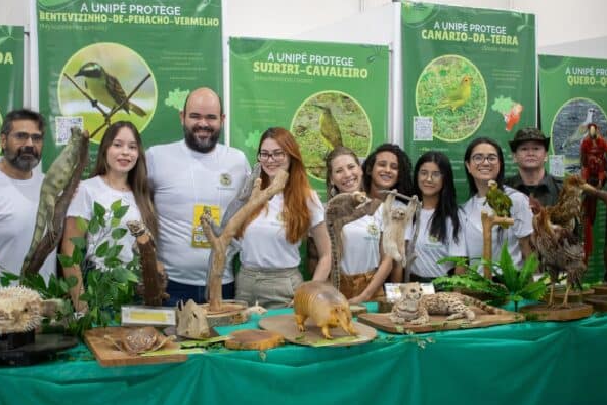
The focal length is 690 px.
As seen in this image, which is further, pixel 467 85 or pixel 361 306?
pixel 467 85

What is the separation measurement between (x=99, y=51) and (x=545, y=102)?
301 centimetres

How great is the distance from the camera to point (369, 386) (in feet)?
7.43

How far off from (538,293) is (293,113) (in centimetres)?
198

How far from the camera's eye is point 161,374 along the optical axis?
2.05m

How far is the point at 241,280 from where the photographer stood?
3.32m

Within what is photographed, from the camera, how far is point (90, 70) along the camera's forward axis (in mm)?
3782

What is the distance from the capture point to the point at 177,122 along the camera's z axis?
396 centimetres

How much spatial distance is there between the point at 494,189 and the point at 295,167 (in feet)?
2.97

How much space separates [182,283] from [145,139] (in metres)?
0.90

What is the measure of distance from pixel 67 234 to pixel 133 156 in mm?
473

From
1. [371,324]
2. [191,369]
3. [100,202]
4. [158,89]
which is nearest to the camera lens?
[191,369]

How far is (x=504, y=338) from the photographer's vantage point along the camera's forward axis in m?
2.47

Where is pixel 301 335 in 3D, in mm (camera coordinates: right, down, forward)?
(-7, 441, 2287)

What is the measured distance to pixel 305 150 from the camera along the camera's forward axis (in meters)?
4.22

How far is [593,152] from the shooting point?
15.5ft

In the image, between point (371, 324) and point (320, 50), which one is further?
point (320, 50)

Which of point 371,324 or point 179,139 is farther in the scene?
point 179,139

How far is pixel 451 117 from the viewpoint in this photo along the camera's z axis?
14.7 ft

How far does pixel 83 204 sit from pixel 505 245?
1.83m

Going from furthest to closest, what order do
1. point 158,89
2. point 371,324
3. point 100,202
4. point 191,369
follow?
point 158,89
point 100,202
point 371,324
point 191,369

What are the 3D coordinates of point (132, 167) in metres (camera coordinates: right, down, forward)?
(-0.80, -0.16, 3.25)

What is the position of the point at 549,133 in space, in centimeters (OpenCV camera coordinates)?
(174, -48, 490)
